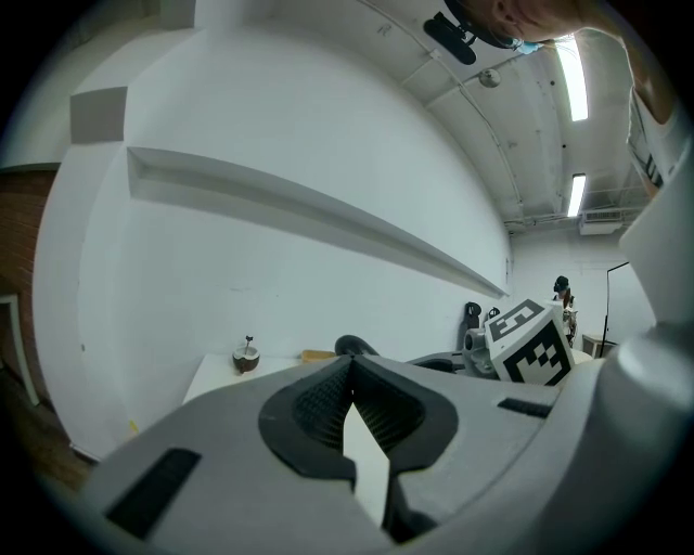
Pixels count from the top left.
Given the point at (441,189) and the point at (280,321), return the one farther from the camera.
=> the point at (441,189)
Give me the depth of the point at (472,274).
=> 1666 mm
Compare the depth of the point at (369,340) and the point at (308,211); which is closer to the camera?
=> the point at (308,211)
Work out whether the point at (388,328) or the point at (457,248) is the more distant one.
=> the point at (457,248)
What's the distance between the point at (280,321) and the point at (308,211)?
=> 536 mm
